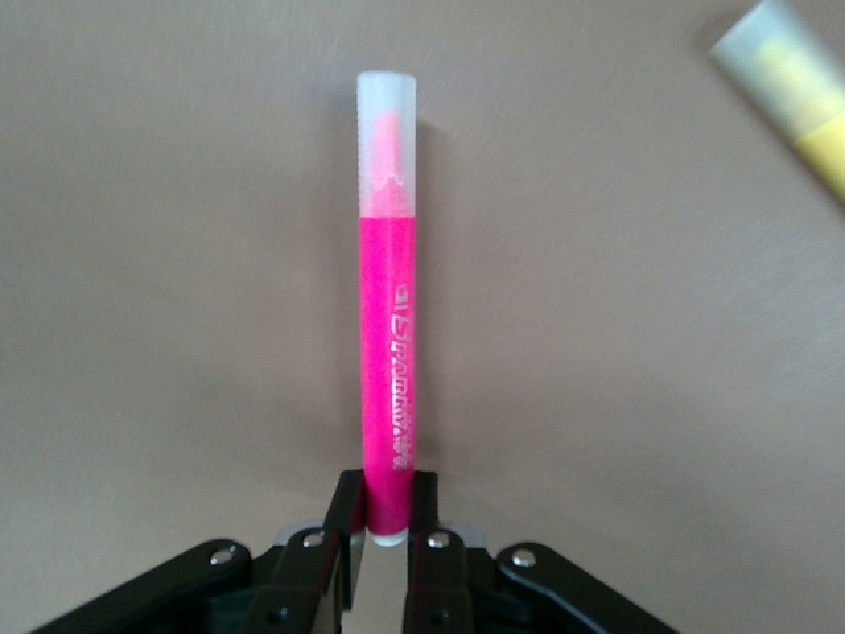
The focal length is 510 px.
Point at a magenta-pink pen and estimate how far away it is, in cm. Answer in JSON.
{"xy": [386, 93], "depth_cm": 12.5}
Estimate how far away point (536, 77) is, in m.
0.145
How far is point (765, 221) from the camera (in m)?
0.147
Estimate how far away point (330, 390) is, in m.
0.165
